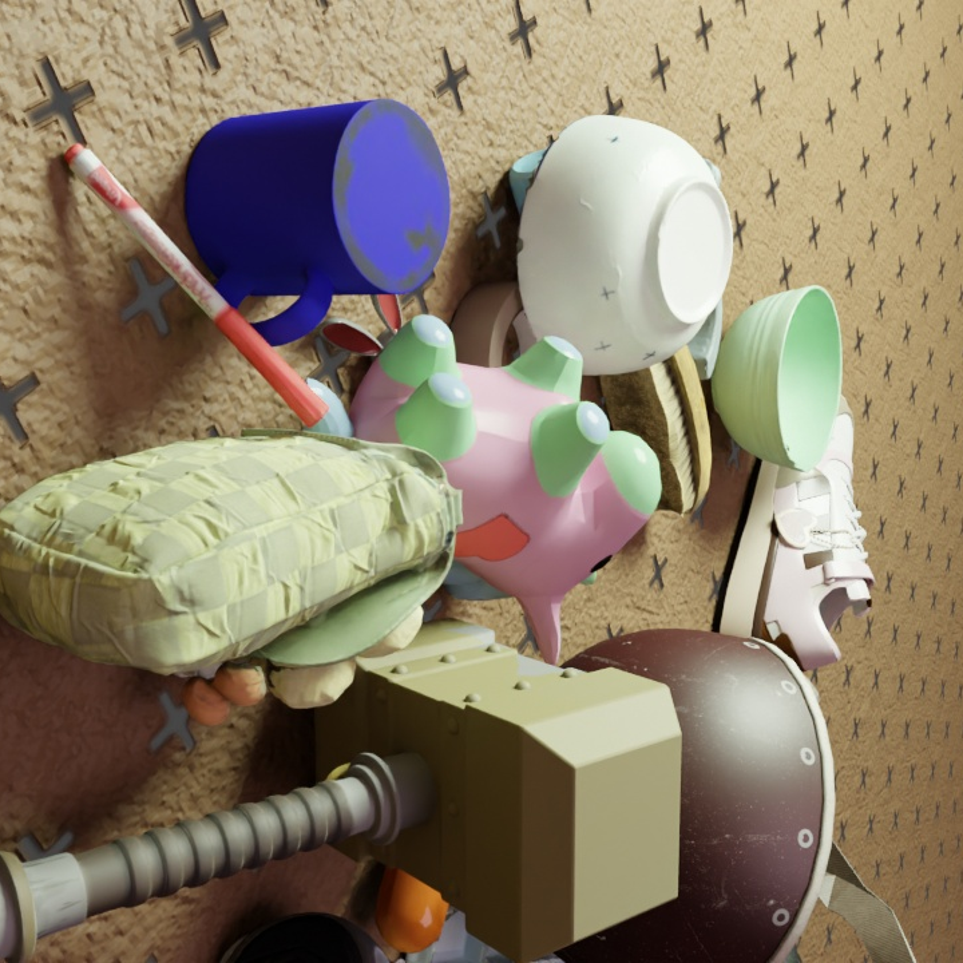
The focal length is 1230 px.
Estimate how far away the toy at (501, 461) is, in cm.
63.3
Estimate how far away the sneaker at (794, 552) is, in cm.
108.0
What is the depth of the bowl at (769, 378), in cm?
100.2
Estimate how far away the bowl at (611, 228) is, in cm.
71.4
